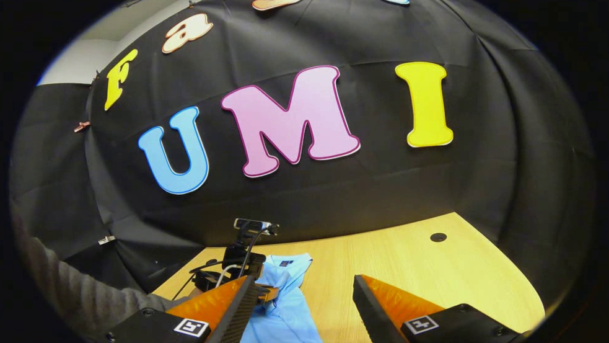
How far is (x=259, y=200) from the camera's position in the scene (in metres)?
0.621

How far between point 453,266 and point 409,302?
1.328 feet

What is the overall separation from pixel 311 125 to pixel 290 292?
49.9cm

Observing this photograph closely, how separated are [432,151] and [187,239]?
101.2cm

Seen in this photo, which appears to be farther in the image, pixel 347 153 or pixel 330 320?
pixel 347 153

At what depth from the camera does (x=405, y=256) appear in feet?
1.413

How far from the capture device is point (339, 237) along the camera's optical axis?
0.643 m

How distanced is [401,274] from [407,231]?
21.6cm

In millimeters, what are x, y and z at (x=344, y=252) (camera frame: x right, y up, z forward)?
(122, -273, 544)

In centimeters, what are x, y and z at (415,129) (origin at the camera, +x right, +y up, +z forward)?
(31.9, 14.4, 50.1)

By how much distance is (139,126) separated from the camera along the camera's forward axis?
563 mm

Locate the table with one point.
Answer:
[430,272]

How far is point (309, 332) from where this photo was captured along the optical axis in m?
0.260

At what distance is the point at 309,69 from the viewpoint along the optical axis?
1.606 feet

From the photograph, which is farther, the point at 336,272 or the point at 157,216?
the point at 157,216

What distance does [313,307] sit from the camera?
338mm

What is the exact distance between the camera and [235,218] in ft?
2.156

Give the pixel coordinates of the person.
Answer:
(83,297)
